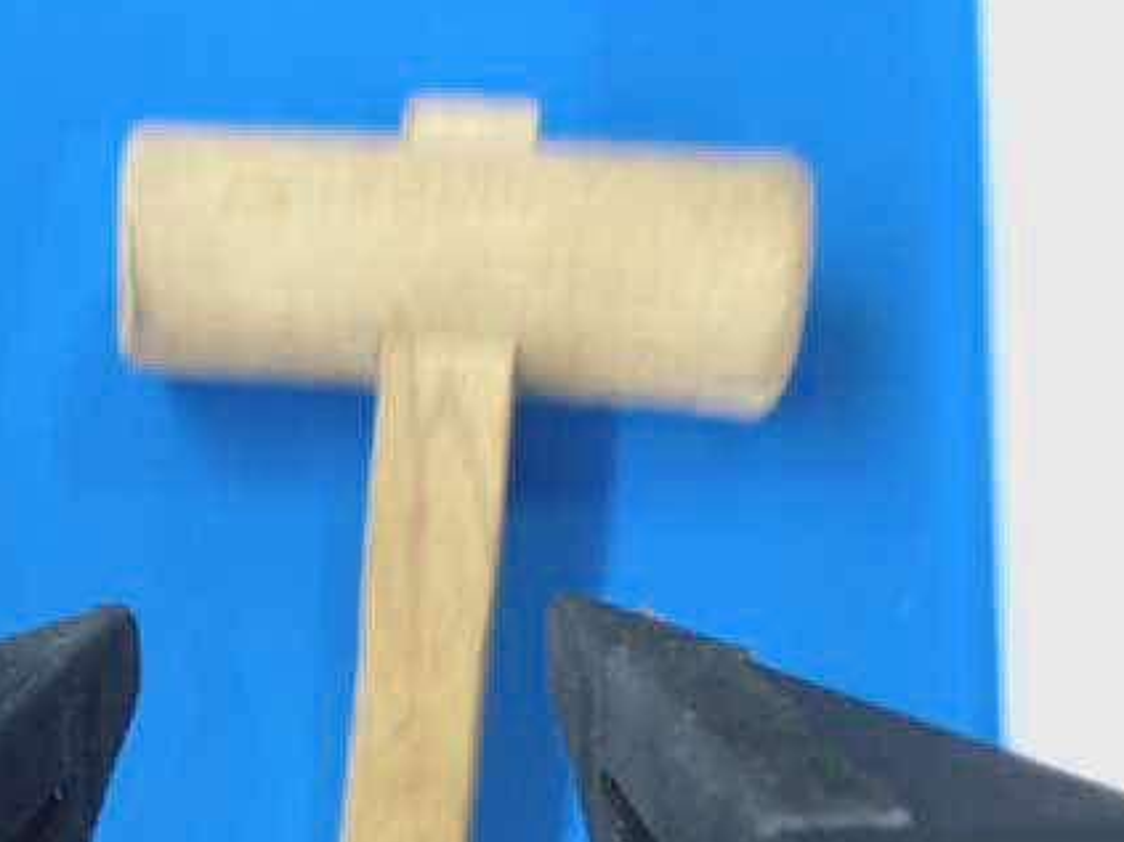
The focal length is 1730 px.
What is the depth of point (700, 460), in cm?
29.7
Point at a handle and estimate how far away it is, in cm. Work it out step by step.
Pixel: (423, 766)
Edge pixels: (355, 718), (480, 729)
Size in pixels = √((480 - 355)² + (729 - 718)²) = 125 px
Physical size ≈ 1.9 cm
Distance from the camera = focal length · physical size / size in pixels = 1730 · 1.9 / 125 = 26.3 cm
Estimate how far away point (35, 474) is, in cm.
30.6
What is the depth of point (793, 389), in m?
0.30
